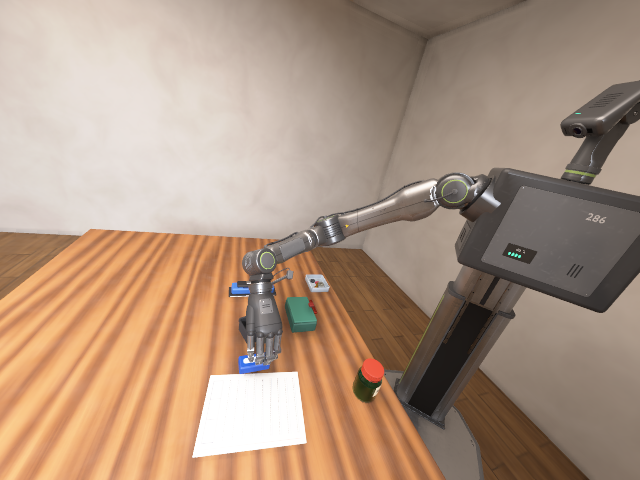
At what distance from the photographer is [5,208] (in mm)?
2103

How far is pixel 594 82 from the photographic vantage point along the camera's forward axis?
4.529 ft

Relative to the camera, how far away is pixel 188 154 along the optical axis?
2360mm

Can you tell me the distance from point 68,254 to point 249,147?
187.7cm

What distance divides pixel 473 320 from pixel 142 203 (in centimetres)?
292.0

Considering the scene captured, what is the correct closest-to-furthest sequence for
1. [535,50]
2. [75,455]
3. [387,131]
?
1. [75,455]
2. [535,50]
3. [387,131]

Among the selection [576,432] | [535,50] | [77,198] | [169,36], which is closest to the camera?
[576,432]

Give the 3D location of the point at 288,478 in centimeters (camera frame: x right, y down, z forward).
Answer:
(-6.5, 49.0, 48.7)

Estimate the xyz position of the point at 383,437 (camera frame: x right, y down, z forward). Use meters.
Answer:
(0.159, 0.496, 0.595)

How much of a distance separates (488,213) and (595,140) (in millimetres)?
276

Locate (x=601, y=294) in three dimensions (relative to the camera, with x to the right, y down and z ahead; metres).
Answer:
(0.716, 0.139, 0.603)

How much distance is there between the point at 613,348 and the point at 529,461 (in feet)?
2.531

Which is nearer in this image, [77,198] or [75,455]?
[75,455]

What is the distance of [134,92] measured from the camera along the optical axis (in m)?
2.038

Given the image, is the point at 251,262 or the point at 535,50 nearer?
the point at 251,262

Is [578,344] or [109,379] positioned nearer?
[109,379]

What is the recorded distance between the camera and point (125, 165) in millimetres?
2239

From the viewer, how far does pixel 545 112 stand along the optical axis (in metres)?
1.588

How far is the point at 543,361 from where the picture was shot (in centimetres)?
152.5

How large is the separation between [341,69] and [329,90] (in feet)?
0.748

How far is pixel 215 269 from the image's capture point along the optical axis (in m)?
1.086

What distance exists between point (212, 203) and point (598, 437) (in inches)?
132.49

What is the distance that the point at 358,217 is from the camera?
2.727ft
